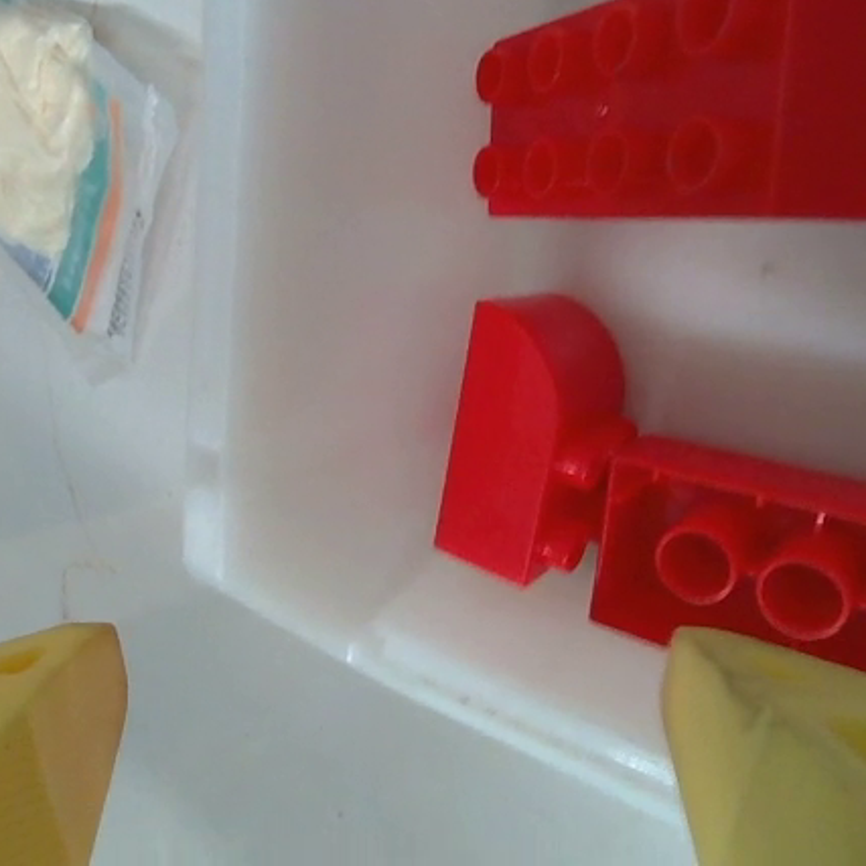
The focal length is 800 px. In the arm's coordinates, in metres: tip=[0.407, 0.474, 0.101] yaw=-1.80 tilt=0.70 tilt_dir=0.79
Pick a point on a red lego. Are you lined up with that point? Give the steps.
Red lego: pixel (723, 90)
Going straight down, the gripper lands at: (568, 548)
Offset right in the image ≈ 0.025 m
Offset up in the image ≈ 0.069 m
Image right, in the arm's axes = (cos(yaw), sin(yaw)) = (cos(-1.80), sin(-1.80)) = (-0.227, -0.974)
Image up, in the arm's axes = (-sin(yaw), cos(yaw)) = (0.974, -0.227)
Move = offset right × image right + offset up × image up = 0.025 × (-0.227, -0.974) + 0.069 × (0.974, -0.227) = (0.062, -0.040) m
Goal = tip + move = (0.407, 0.474) + (0.062, -0.040) = (0.469, 0.434) m
Distance to move = √(0.062² + (-0.040)²) = 0.074 m
Lined up (within 0.02 m)? 0.074 ≥ 0.02, so no
